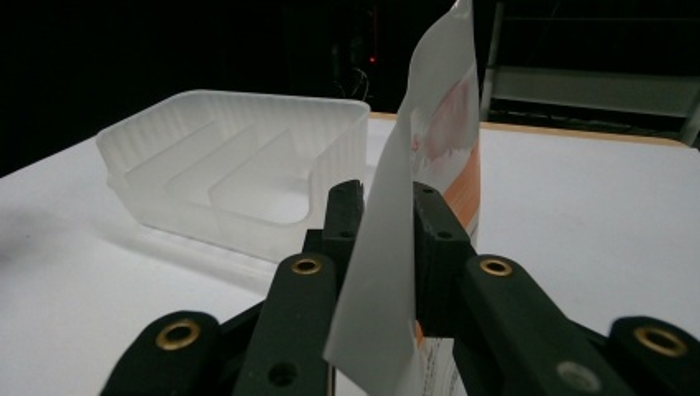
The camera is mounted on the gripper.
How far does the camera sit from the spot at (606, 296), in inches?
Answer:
9.7 in, roughly.
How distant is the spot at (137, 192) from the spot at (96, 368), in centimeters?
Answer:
The distance is about 14.6 cm.
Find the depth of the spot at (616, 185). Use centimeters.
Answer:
34.6 cm.
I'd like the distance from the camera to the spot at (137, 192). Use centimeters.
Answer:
Its depth is about 31.9 cm.
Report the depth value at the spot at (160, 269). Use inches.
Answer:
It's about 12.1 in away.
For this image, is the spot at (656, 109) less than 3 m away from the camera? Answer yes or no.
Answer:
Yes
